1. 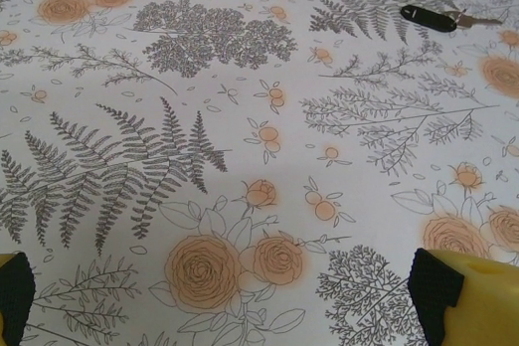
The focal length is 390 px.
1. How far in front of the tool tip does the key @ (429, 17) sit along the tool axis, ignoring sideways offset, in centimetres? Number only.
28.5
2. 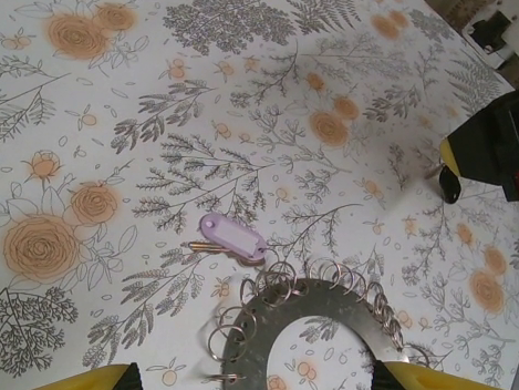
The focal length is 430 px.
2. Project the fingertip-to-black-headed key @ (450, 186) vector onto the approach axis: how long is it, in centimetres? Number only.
31.3
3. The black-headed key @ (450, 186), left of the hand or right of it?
right
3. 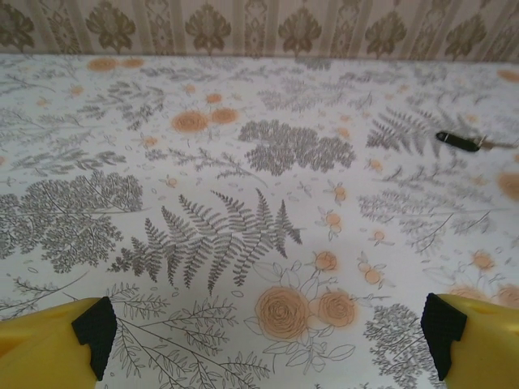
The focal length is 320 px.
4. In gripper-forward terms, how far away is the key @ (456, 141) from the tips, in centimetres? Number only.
29.5
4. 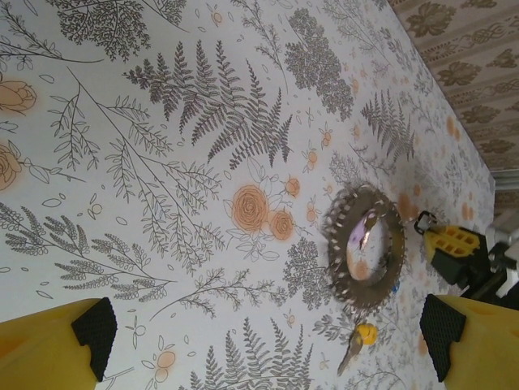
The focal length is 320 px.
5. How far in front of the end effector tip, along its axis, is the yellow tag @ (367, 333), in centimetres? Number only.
20.1
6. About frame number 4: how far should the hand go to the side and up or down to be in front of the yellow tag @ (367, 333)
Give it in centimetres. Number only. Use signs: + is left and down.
(-12.4, +24.4)
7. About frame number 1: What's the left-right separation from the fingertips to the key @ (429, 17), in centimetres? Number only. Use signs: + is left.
-19.2
